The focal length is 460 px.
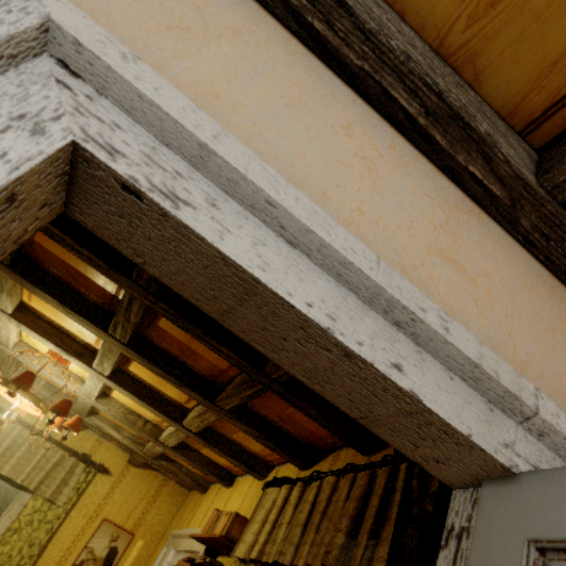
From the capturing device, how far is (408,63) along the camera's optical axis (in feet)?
3.74

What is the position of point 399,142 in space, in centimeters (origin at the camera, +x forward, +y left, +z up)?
(126, -33, 38)

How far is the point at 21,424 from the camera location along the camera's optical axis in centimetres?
579

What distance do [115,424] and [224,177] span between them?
5.13 metres

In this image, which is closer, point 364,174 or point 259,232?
point 259,232

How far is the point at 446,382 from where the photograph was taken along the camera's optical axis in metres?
0.96

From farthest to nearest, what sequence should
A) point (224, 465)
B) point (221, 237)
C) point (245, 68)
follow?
1. point (224, 465)
2. point (245, 68)
3. point (221, 237)

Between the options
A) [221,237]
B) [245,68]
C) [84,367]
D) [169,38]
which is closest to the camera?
[221,237]

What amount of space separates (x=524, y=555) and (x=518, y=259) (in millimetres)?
798

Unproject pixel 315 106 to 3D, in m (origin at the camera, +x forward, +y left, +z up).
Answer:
(1.16, -0.09, 0.43)

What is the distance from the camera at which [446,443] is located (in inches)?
38.3

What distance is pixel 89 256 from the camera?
2.57 meters

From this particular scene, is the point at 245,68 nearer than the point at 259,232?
No

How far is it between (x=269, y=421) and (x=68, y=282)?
1.66 m

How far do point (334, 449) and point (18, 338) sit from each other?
3070 mm

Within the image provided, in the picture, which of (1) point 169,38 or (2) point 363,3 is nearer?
(1) point 169,38

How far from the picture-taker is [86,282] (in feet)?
10.2

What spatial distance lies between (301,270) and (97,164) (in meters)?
0.40

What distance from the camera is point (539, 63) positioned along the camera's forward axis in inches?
43.5

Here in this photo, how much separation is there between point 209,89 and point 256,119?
110mm

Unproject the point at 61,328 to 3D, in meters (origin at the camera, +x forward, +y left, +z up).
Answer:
(3.91, 1.73, -0.38)

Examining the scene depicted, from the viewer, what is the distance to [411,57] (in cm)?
114

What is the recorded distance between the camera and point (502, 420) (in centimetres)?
98
